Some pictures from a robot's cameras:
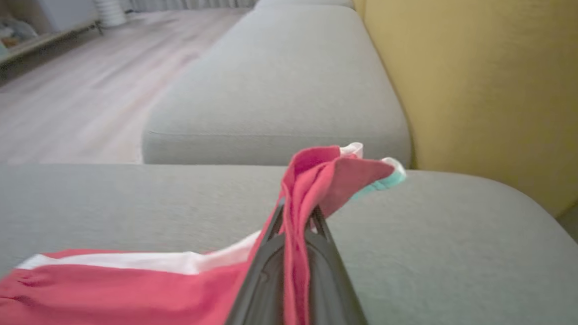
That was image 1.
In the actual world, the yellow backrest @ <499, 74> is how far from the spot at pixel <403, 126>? Roughly 17.6cm in a straight line.
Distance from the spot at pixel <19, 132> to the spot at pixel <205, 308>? I'd say 169.9cm.
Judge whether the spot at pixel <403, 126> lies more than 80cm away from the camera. No
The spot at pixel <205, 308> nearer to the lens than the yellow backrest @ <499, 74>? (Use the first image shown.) Yes
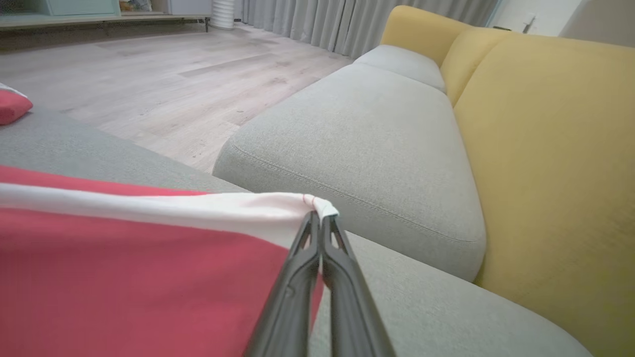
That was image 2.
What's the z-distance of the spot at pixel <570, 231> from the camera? Around 33.1cm.
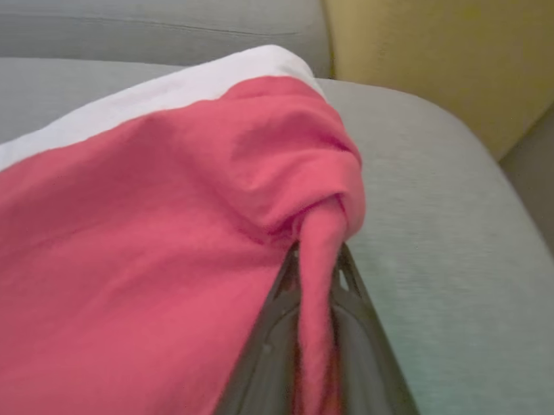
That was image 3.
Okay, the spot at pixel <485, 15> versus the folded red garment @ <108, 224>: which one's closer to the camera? Pretty sure it's the folded red garment @ <108, 224>.
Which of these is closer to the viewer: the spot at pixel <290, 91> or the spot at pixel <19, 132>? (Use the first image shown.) The closer one is the spot at pixel <290, 91>.
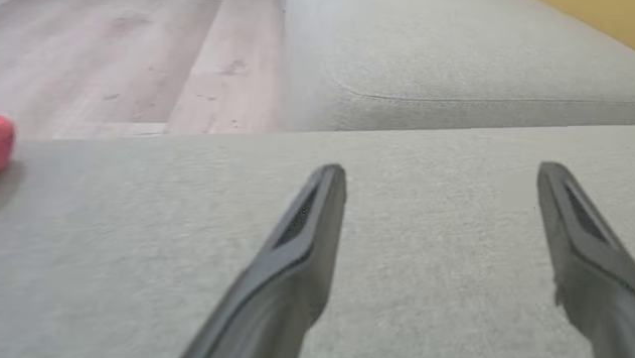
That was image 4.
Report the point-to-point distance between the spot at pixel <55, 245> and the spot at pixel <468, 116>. 41.3cm or so.
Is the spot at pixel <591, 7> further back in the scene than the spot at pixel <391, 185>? Yes
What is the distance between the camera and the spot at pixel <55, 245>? The camera is 24.9cm from the spot at pixel <55, 245>.
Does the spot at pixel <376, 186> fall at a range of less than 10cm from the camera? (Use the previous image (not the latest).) No
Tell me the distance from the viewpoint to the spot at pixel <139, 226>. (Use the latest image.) Depth: 26.0cm.
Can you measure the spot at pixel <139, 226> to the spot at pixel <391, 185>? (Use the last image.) Just about 13.0cm.
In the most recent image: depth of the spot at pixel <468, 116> 53.5cm or so.
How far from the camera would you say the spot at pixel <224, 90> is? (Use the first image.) Depth: 55.1cm.
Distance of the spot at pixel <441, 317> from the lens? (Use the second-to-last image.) Roughly 16.1cm.
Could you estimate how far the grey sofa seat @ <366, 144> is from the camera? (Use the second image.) Around 52.8cm.
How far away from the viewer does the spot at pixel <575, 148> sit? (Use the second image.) 36.9cm or so.
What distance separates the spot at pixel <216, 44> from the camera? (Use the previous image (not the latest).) The depth is 39.4cm.
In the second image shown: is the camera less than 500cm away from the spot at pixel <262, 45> Yes
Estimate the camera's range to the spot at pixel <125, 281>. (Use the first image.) 17.4cm or so.
